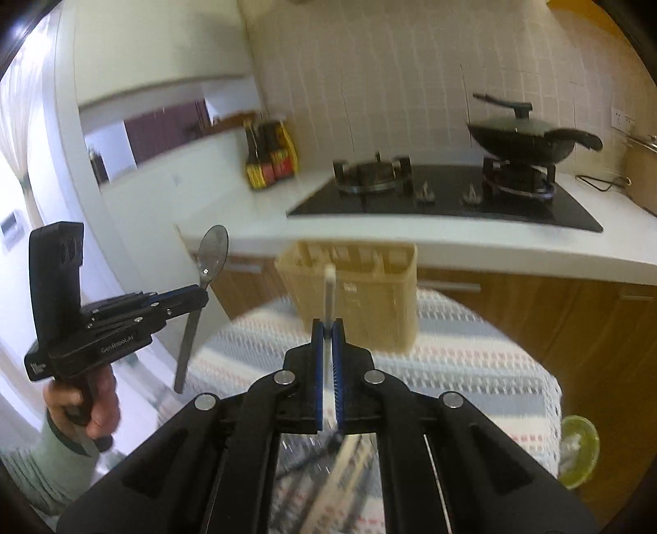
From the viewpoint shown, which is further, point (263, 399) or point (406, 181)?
point (406, 181)

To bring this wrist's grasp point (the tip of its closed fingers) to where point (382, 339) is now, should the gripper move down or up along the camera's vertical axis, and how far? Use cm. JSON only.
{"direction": "down", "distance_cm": 6.6}

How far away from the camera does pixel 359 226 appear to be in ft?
1.491

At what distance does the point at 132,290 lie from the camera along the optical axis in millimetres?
526

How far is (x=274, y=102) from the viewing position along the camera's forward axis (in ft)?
2.919

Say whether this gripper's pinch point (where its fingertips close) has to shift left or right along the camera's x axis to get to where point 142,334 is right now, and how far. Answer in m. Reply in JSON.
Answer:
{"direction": "left", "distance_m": 0.127}

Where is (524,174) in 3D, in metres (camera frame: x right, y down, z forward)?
(0.482, -0.225, 0.445)

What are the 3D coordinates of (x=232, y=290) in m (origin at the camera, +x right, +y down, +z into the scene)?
(-0.290, 0.070, 0.731)

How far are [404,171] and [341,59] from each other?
53.1 centimetres

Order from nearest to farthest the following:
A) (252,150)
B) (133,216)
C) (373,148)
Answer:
(133,216) → (252,150) → (373,148)

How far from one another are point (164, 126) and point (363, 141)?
1.077 meters

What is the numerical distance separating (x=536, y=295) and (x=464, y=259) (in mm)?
183

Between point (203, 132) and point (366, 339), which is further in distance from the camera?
point (203, 132)

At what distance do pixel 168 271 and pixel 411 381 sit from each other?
0.683 meters

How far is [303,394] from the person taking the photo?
0.075 metres

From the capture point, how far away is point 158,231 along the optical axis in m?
0.592

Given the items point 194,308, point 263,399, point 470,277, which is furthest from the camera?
point 470,277

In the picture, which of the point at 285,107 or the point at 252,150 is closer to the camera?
the point at 252,150

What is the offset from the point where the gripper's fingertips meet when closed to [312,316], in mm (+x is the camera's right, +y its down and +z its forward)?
(-24, 39, 254)

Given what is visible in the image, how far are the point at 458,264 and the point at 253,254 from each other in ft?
1.406

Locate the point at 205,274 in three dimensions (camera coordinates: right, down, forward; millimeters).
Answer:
(-117, 7, 222)

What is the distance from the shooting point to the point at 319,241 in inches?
14.59

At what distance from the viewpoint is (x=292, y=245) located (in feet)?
1.240

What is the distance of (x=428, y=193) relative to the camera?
18.54 inches

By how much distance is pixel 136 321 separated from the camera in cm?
13.7

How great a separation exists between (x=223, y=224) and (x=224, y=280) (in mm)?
172

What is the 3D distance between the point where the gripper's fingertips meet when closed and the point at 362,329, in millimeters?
223
